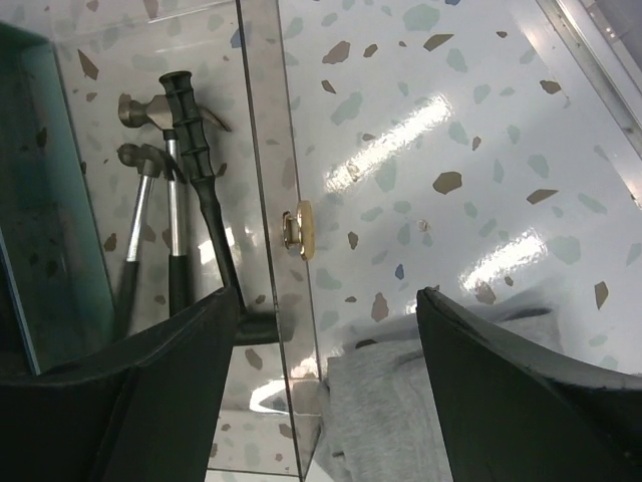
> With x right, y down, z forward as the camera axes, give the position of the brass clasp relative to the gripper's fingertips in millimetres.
(-17, -29, 104)
